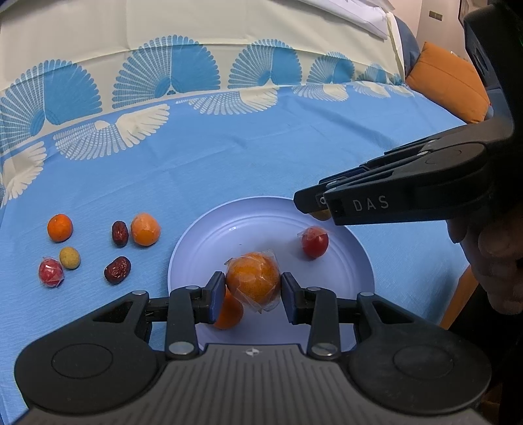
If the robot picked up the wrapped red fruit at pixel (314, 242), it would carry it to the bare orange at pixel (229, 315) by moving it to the left in the frame.
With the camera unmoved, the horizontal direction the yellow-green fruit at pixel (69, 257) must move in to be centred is right.
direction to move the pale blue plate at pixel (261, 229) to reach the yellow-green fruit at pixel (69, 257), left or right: left
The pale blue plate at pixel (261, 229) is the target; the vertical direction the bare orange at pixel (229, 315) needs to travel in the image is up.
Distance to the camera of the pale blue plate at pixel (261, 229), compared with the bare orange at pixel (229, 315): farther.
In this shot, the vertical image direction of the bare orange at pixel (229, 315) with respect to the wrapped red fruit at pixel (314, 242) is down.
